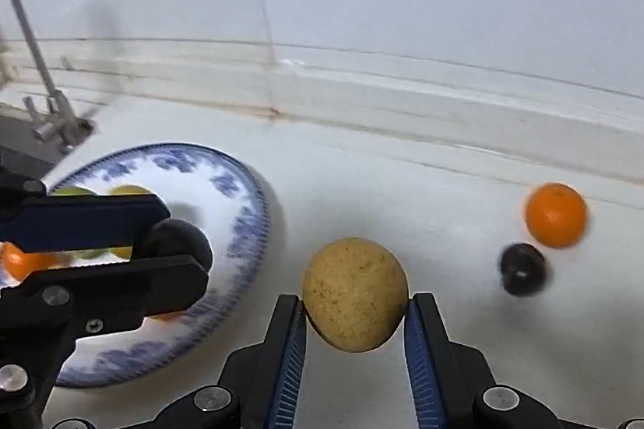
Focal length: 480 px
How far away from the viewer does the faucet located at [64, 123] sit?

43.0cm

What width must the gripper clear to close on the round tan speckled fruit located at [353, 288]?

2.6cm

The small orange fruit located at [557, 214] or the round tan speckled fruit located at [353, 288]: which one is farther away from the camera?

The small orange fruit

